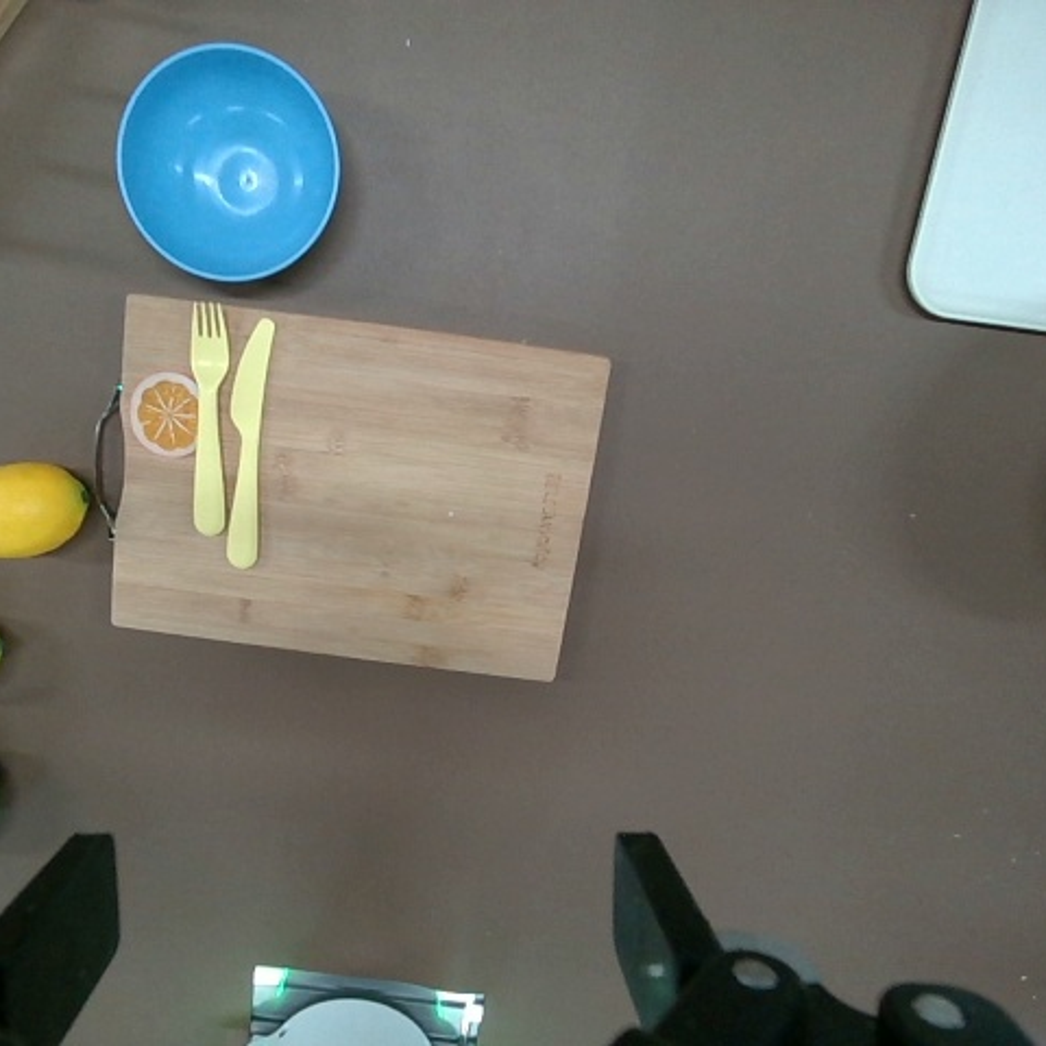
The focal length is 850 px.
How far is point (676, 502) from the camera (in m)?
0.607
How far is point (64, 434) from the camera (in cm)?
59.8
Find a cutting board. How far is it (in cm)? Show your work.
Pixel: (426, 458)
Edge pixels: (124, 459), (582, 519)
Apparent size = √((582 − 124)² + (519 − 459)²) = 462 px
Real size ≈ 32.5 cm
Depth = focal length × real size ÷ apparent size = 850 × 32.5 ÷ 462 = 59.8 cm
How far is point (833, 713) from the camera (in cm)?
64.3
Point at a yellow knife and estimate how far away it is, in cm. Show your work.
Pixel: (247, 402)
Edge pixels: (238, 567), (255, 328)
Apparent size = √((255 − 238)² + (567 − 328)²) = 240 px
Real size ≈ 16.7 cm
Depth = focal length × real size ÷ apparent size = 850 × 16.7 ÷ 240 = 59.1 cm
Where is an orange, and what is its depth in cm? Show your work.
Pixel: (164, 397)
Edge pixels: (164, 373), (164, 454)
Apparent size = 454 − 373 = 81 px
Real size ≈ 5.5 cm
Depth = focal length × real size ÷ apparent size = 850 × 5.5 ÷ 81 = 57.7 cm
